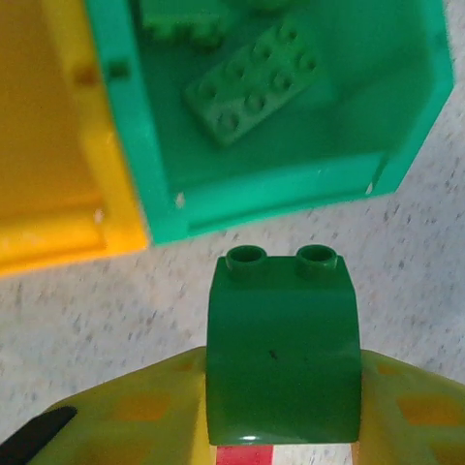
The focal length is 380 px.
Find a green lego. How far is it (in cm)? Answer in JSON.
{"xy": [284, 354], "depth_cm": 7.7}
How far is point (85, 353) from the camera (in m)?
0.185
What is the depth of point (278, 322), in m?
0.079
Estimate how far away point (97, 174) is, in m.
0.122
